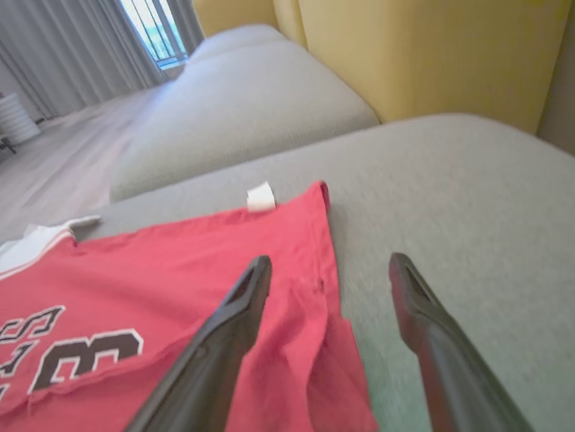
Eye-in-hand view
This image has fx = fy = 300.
does the spot at pixel 75,386 sit further than 40 cm away from the lens
Return a boolean. -> false
Camera distance of the spot at pixel 145,57? -> 321.6 cm
Not the pixel distance, the real one: how far is the spot at pixel 160,329 from the spot at pixel 360,126? -> 49.6 cm
What distance separates the spot at pixel 156,45 from the camera? -> 331.4 cm
Say the depth of the spot at pixel 318,172. -> 33.7 cm
What's the camera depth reading for the spot at pixel 160,329? -> 20.5 cm
What's nearer the camera in this picture, the spot at pixel 360,126 or the spot at pixel 147,326? -> the spot at pixel 147,326
How far would I have to move to get from the spot at pixel 145,57 to the spot at pixel 318,172 in a straight line? -> 355.7 cm
